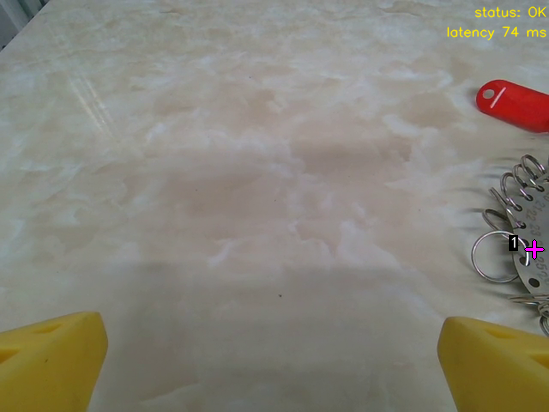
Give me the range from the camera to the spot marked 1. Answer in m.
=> 0.151 m
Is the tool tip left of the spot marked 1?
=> Yes
